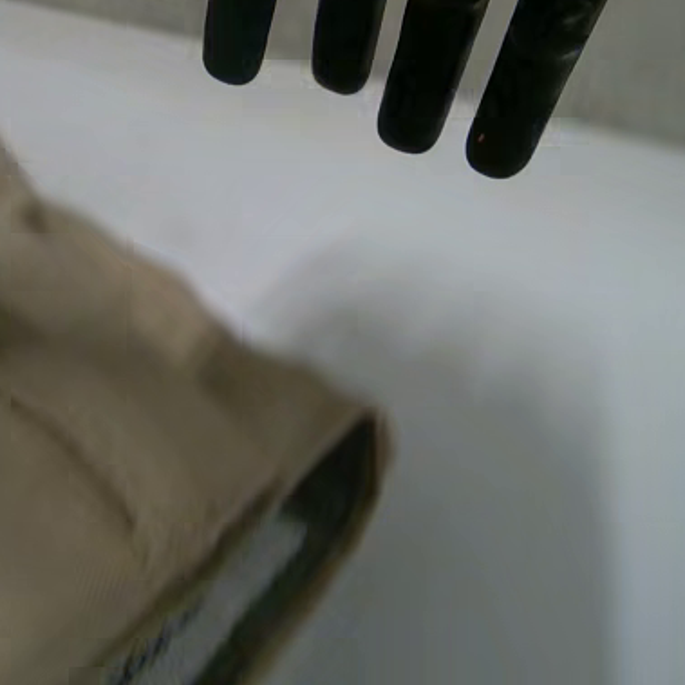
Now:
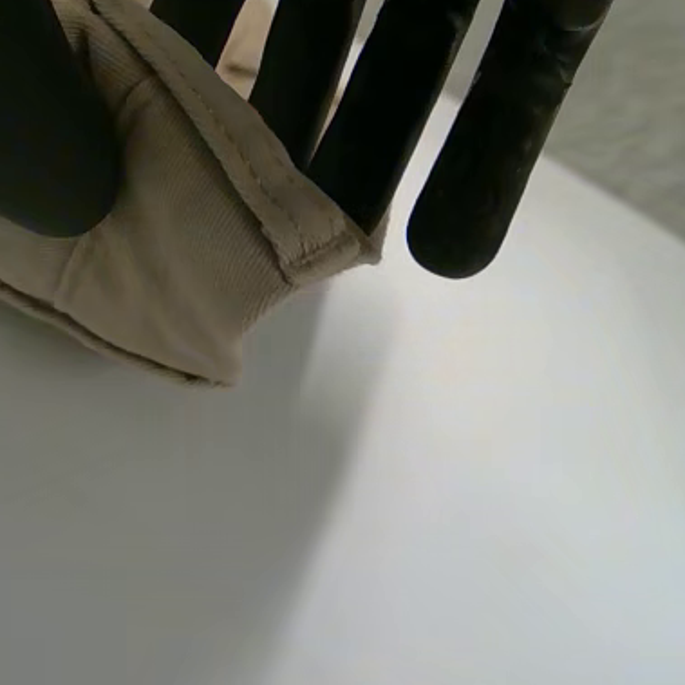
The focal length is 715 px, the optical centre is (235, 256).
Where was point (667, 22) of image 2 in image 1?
out of view
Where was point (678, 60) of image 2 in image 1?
out of view
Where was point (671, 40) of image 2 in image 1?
out of view
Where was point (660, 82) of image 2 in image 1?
out of view
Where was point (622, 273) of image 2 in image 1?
out of view
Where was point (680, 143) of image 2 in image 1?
out of view
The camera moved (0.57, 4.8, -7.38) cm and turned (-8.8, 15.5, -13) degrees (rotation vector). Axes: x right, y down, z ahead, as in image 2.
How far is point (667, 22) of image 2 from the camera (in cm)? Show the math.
Match in image 1: out of view, so can't triangulate
Depth: about 53.7 cm
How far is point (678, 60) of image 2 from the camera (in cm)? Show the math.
Match in image 1: out of view, so can't triangulate
Depth: about 54.5 cm
